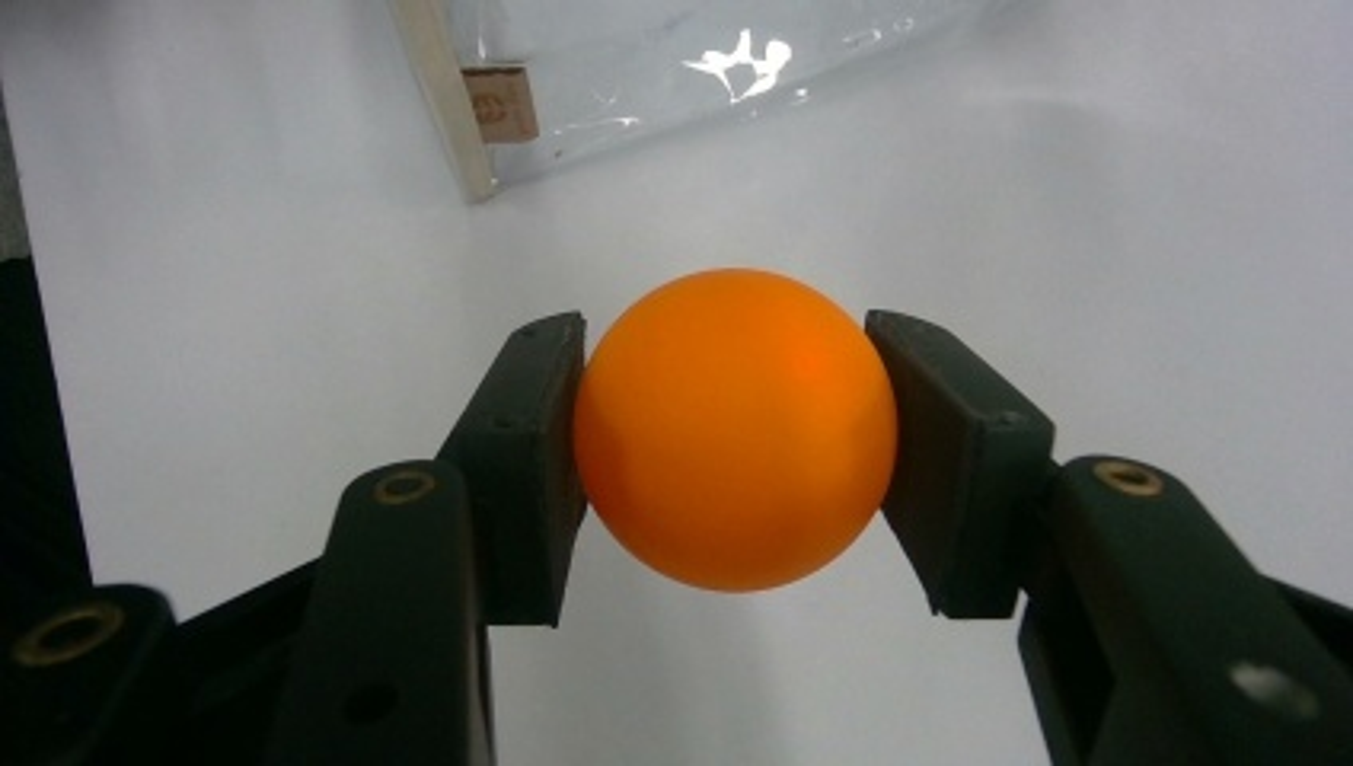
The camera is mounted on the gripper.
- How wide is the orange ball at <735, 410> where the fingers would close on it in cm?
- around 4.2 centimeters
- What's the camera's distance to the orange ball at <735, 410> in cm?
- around 8.4 centimeters
